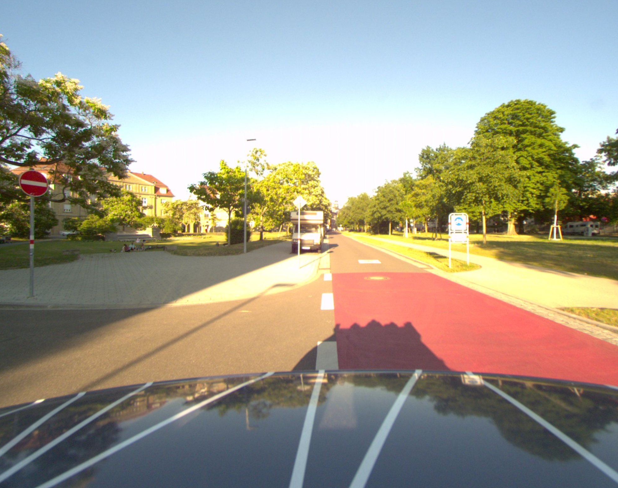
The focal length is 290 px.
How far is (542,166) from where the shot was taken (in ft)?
116

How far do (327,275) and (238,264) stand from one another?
15.1ft

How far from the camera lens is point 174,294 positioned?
776 cm

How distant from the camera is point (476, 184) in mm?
16926

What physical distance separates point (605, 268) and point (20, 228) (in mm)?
75104

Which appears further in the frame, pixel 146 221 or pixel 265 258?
pixel 146 221

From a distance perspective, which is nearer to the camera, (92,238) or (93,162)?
(93,162)

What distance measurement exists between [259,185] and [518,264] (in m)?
21.9

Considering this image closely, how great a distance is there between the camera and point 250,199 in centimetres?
1867

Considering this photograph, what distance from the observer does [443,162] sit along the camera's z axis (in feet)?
219

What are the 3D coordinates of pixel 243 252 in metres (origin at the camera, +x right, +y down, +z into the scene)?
(-4.00, 0.50, 18.04)

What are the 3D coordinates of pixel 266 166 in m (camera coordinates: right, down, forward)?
(-4.41, -8.19, 29.81)

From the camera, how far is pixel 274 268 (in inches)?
493

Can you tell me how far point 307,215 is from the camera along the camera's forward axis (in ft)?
61.5

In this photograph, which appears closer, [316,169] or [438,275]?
[438,275]

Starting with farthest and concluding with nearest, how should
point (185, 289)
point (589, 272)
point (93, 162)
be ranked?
point (93, 162) > point (589, 272) > point (185, 289)

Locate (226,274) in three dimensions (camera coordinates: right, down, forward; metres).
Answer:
(-3.01, 1.10, 10.86)

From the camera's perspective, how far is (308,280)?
1009 centimetres

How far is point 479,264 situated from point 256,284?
9.61m

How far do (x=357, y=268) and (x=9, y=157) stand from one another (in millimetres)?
15489

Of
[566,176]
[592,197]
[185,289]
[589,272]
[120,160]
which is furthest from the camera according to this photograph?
[592,197]

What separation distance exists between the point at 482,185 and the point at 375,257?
8405 millimetres

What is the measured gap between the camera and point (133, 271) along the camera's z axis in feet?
36.9
